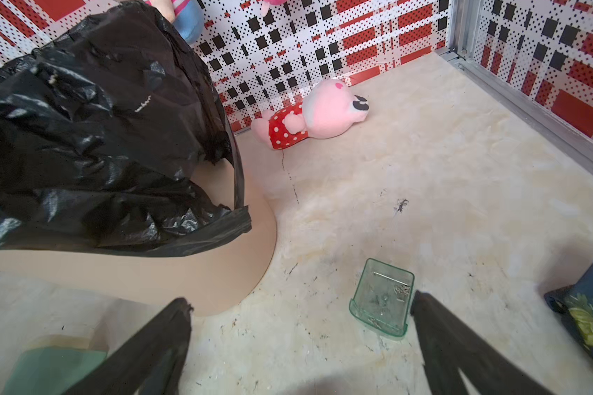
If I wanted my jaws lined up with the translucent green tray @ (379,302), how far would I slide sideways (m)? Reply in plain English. The lateral move that lines the hand up with the translucent green tray @ (379,302) is 0.091 m right.
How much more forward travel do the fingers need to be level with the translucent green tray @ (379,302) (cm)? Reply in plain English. Only counting the approach direction, the translucent green tray @ (379,302) is forward of the fingertip plane by 12.2 cm.
